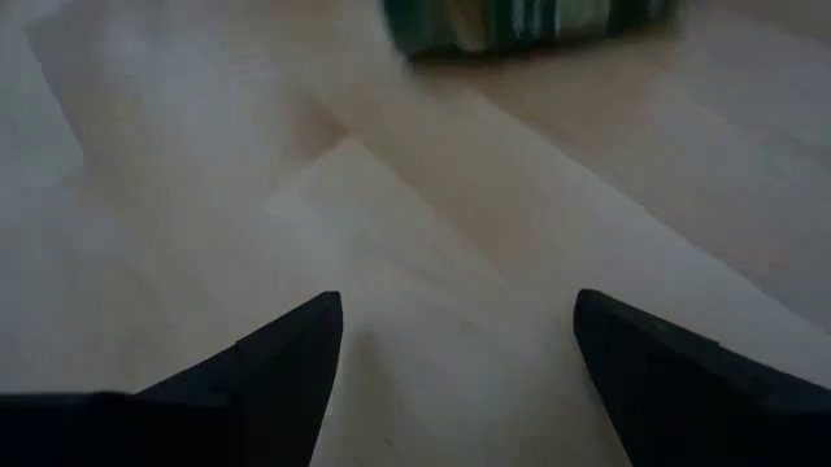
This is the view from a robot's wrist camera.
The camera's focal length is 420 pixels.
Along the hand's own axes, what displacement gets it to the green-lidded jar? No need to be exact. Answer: 10 millimetres left, 69 millimetres up and 55 millimetres forward in the hand's frame.
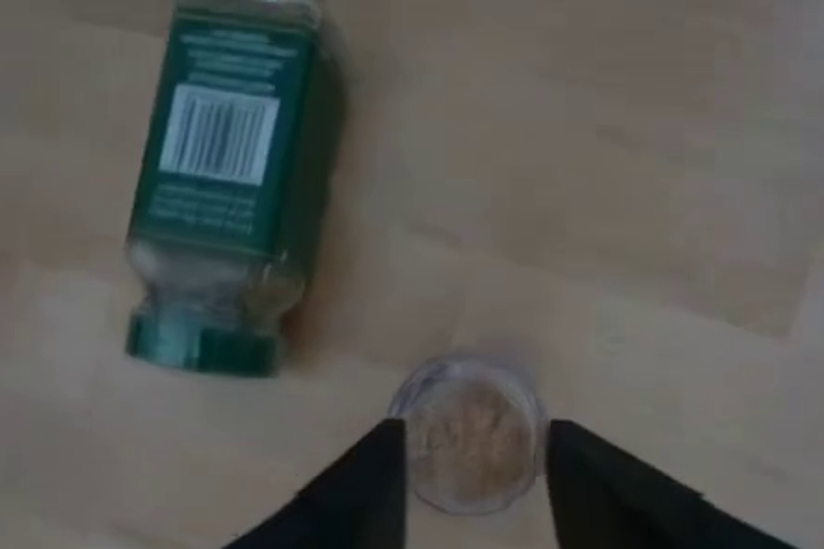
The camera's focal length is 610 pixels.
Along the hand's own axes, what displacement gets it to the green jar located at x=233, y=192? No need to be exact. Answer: 60 millimetres left, 36 millimetres up and 65 millimetres forward in the hand's frame.
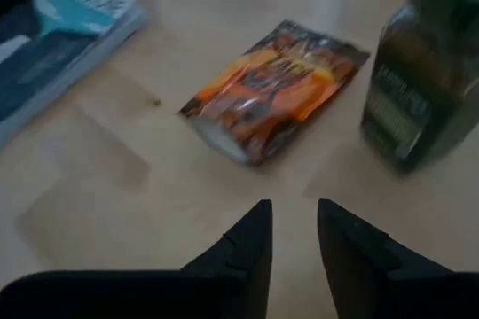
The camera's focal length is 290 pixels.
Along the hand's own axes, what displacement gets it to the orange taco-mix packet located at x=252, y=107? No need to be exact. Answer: 20 millimetres left, 25 millimetres up and 80 millimetres forward in the hand's frame.
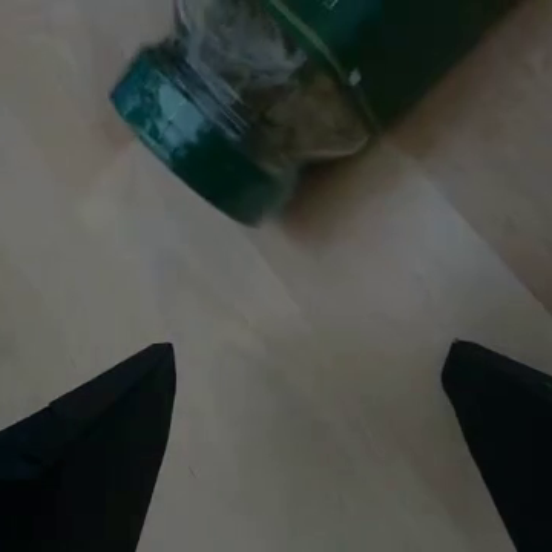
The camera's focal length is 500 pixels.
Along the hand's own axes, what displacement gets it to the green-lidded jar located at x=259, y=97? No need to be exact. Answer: 12 millimetres left, 55 millimetres up and 3 millimetres forward in the hand's frame.
